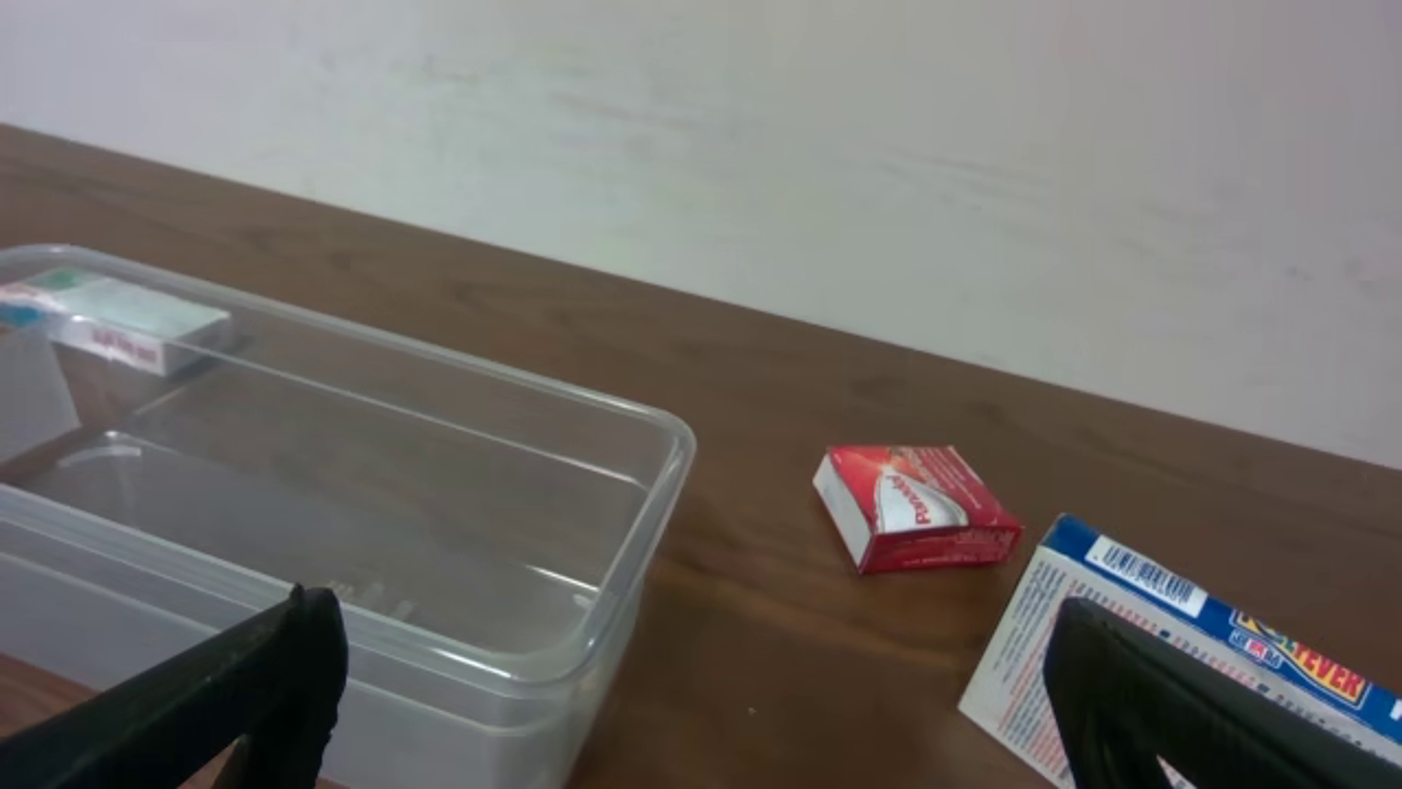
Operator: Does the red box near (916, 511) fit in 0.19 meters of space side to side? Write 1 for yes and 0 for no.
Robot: 1
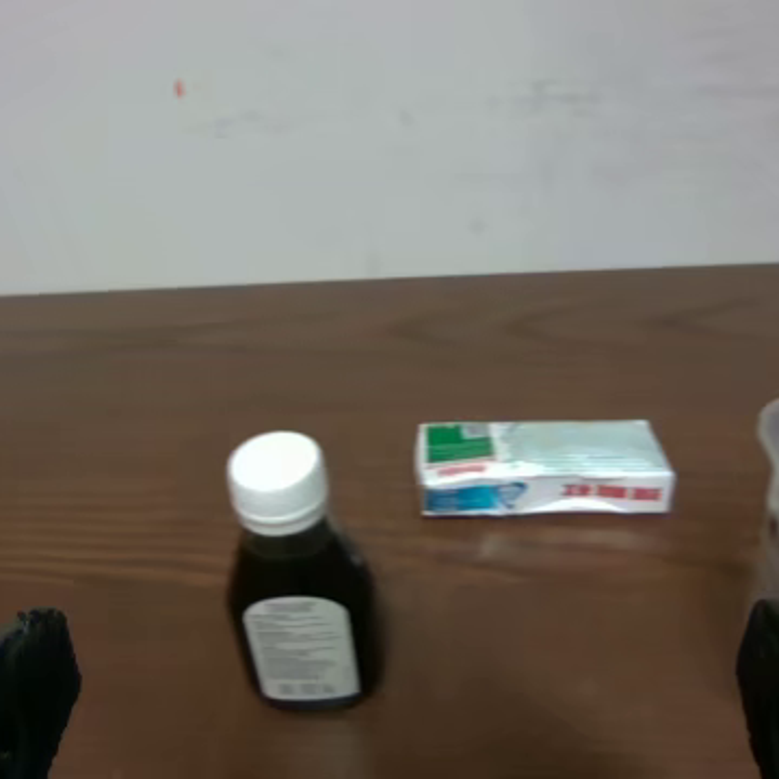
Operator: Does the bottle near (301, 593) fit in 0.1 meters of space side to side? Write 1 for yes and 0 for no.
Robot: 1
